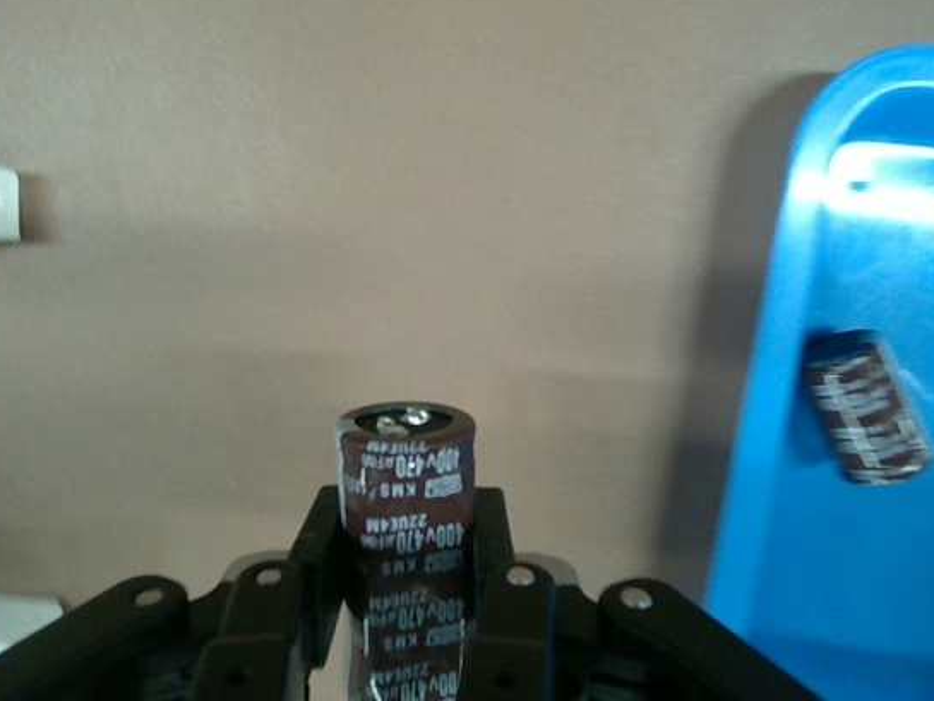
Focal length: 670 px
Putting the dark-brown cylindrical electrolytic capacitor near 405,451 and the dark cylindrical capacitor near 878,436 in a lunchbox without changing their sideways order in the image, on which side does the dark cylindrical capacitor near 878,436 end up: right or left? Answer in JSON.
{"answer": "right"}

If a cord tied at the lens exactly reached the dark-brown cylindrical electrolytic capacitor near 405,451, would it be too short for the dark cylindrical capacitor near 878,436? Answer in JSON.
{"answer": "yes"}

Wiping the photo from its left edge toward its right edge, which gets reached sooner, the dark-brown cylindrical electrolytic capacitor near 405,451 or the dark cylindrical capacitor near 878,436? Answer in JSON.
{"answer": "the dark-brown cylindrical electrolytic capacitor"}

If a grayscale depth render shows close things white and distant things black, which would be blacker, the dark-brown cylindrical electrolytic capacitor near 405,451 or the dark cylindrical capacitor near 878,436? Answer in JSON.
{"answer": "the dark cylindrical capacitor"}

